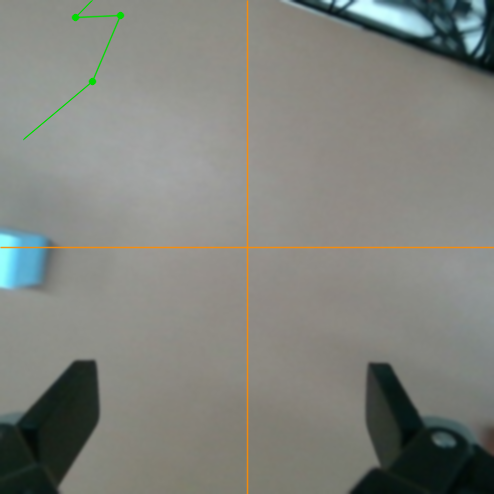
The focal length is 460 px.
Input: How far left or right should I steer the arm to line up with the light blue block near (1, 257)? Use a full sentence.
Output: Laterally, the light blue block near (1, 257) lies away from the gripper tips by 281 millimeters to the left.
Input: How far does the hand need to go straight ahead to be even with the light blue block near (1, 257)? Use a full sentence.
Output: Along the tool axis, the light blue block near (1, 257) sits beyond the tool tip by 344 millimeters.
